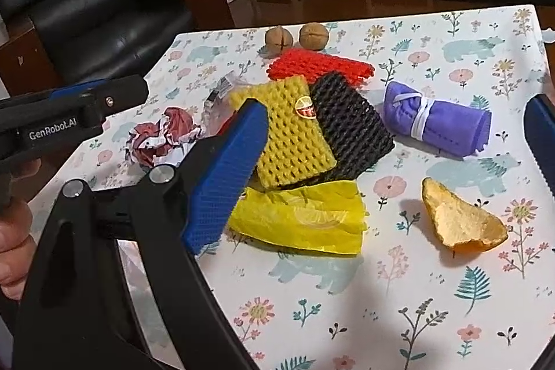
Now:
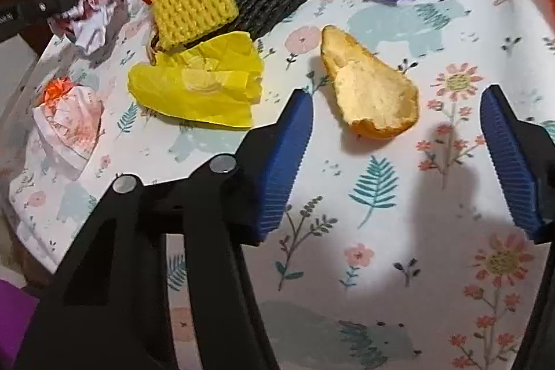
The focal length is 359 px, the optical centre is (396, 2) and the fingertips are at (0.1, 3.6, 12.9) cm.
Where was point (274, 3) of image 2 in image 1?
[363, 156]
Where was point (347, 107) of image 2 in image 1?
[445, 235]
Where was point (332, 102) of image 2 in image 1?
[430, 232]
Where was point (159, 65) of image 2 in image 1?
[253, 201]
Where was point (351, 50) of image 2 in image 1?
[442, 194]
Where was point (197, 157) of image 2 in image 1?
[303, 280]
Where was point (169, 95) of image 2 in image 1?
[279, 227]
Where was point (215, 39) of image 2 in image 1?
[322, 185]
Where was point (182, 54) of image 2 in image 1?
[281, 194]
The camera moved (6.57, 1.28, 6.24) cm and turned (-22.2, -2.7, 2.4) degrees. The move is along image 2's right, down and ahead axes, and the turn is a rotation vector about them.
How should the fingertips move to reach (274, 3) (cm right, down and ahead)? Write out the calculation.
Match in image 1: (363, 156)
Lens distortion: small
Corrected for the turn = (363, 156) rotated by (22.2, 2.7, -2.4) degrees = (385, 9)
Shift in x = 385 - 274 = 111 px
Pixels from centre = 385 - 396 = -11 px
Depth = (focal length * move right - pixels from centre * move ahead) / shift = (359 * 6.57 - (-11) * 6.24) / 111 = (2358.63 - (-68.64)) / 111 = 2427.27 / 111 = 21.9 cm
Right of the camera ~ -7.7 cm
Down from the camera ~ 0.0 cm
From the fingertips = (right, down, depth) - fingertips = (-7.7, 0.0, 21.9) - (0.1, 3.6, 12.9) = (-7.8, -3.6, 9.0) cm
Between the fingers? no
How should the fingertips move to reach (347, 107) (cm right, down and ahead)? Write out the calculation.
Match in image 1: (445, 235)
Lens distortion: too large to triangulate
Depth by eye ~ 15.6 cm
Right of the camera ~ -2.2 cm
Down from the camera ~ 4.7 cm
From the fingertips = (right, down, depth) - fingertips = (-2.2, 4.7, 15.6) - (0.1, 3.6, 12.9) = (-2.3, 1.1, 2.7) cm
Between the fingers? no
